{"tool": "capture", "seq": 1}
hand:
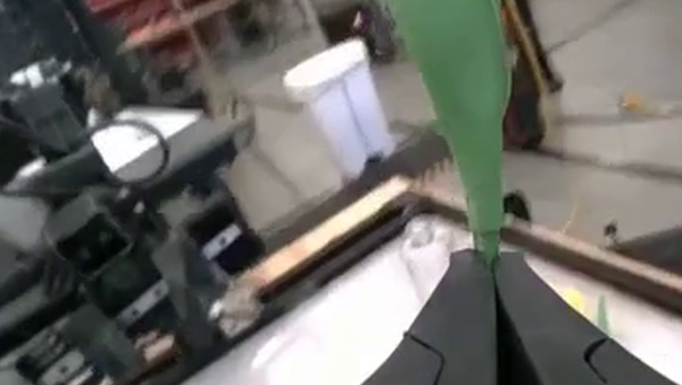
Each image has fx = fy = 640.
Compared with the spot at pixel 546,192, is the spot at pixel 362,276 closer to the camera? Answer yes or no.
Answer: yes
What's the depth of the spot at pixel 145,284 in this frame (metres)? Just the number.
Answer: 0.50
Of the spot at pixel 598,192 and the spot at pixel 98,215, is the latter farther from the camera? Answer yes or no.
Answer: no
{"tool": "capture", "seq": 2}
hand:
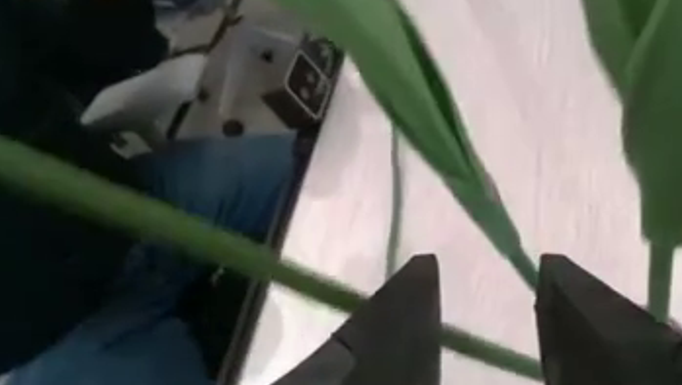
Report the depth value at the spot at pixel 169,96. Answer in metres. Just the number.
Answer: 0.94
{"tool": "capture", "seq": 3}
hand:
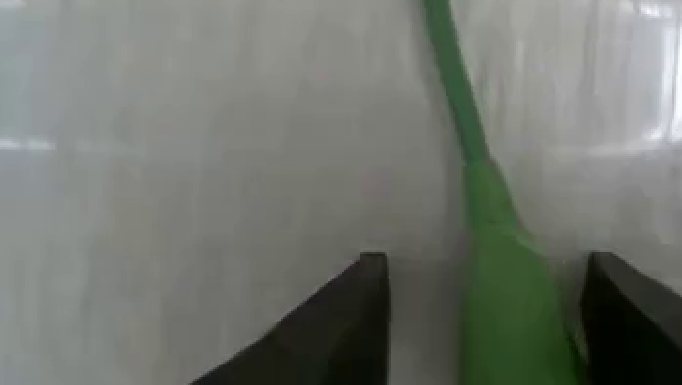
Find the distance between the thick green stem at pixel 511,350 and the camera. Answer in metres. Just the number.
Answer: 0.10
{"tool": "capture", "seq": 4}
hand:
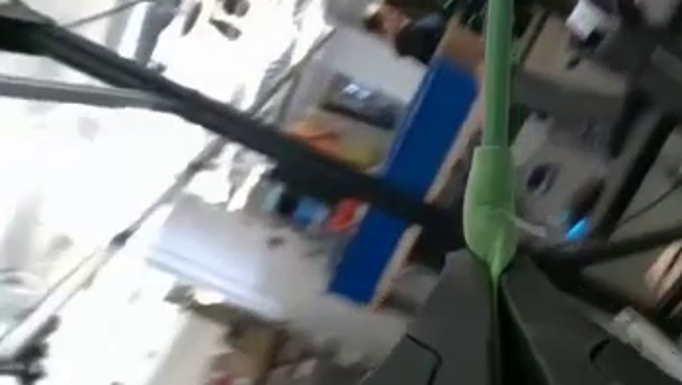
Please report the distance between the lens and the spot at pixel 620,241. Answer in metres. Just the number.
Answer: 0.86
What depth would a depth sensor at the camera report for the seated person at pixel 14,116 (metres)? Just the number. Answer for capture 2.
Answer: 0.67
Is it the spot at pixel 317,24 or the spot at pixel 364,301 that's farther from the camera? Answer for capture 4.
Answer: spot at pixel 317,24
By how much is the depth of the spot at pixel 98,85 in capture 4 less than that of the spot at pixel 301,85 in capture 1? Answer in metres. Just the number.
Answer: 2.55
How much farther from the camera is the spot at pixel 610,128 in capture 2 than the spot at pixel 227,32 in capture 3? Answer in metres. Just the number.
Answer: 0.26
